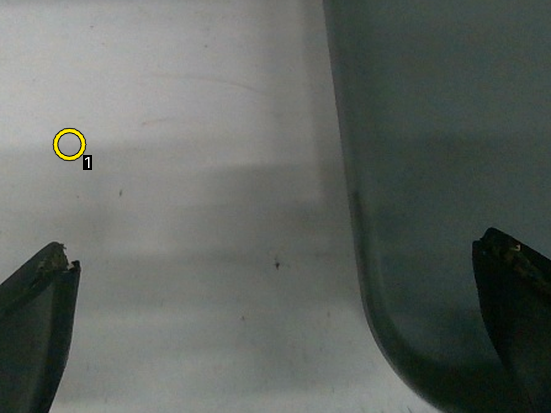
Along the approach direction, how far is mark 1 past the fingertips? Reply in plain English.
The along-axis distance from the fingertips to mark 1 works out to 48mm.
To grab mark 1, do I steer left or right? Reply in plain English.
Mark 1 lies to the gripper's left.
